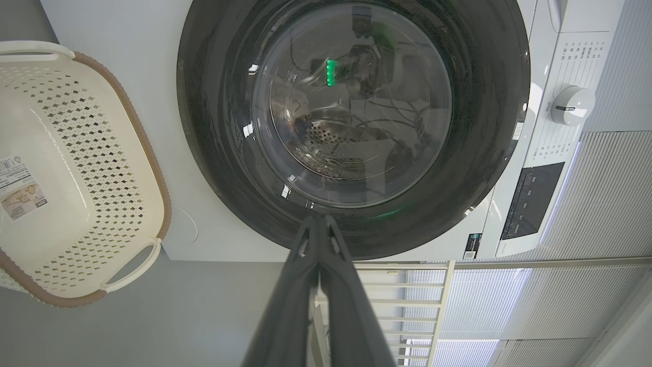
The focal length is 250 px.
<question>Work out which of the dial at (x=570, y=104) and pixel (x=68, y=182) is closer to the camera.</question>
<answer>dial at (x=570, y=104)</answer>
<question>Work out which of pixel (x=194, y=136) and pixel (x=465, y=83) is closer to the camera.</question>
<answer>pixel (x=465, y=83)</answer>
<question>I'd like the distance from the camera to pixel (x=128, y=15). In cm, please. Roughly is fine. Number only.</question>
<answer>31</answer>
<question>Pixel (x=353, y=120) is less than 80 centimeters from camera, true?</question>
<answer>yes</answer>
